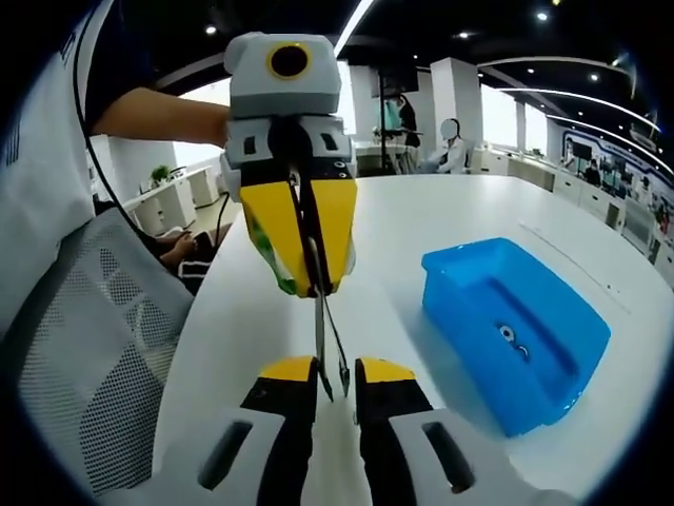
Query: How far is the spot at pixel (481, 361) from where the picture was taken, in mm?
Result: 118 millimeters.
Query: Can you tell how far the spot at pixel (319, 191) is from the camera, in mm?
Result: 118 millimeters.
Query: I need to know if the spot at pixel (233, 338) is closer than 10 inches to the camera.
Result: Yes.
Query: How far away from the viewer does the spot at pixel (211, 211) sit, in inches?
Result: 126.3 inches.
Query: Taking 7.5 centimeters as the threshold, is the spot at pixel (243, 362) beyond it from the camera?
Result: Yes.
